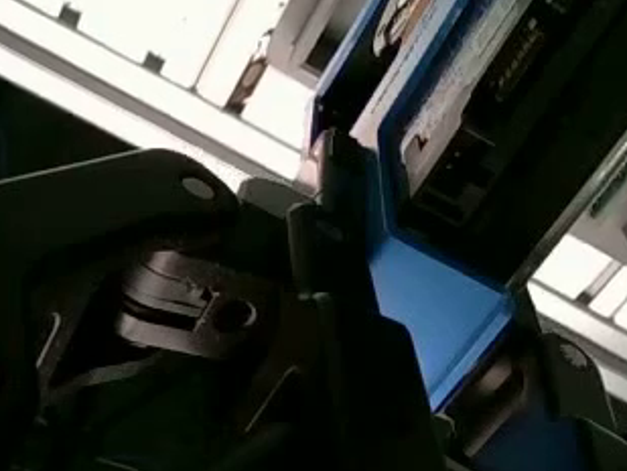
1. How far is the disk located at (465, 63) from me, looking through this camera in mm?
about 140 mm
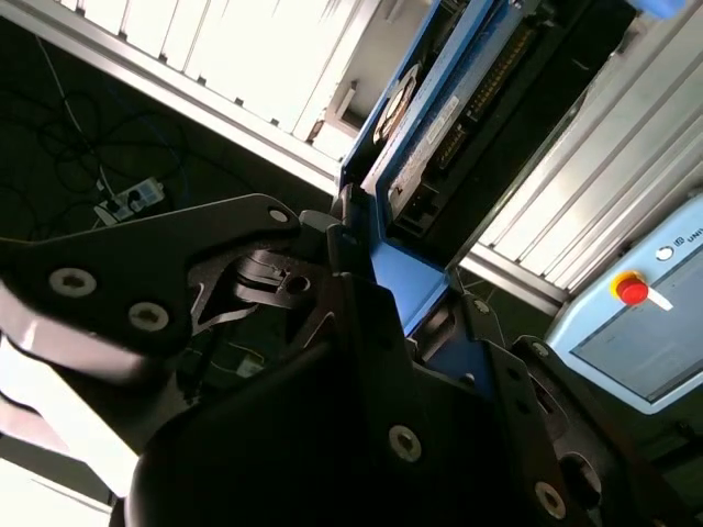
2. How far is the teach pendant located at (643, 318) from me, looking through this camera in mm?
about 508 mm
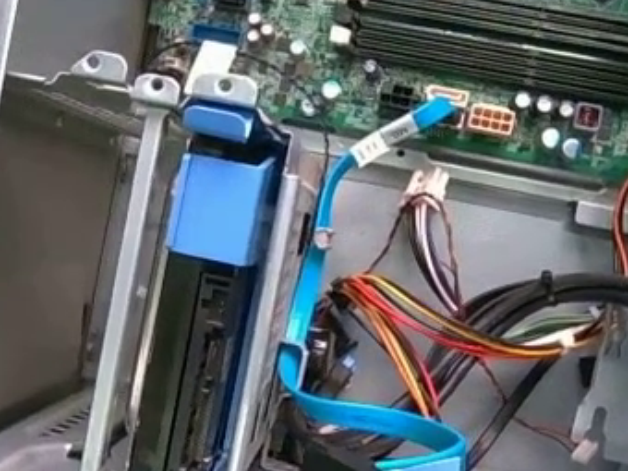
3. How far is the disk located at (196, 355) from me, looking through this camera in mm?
about 194 mm
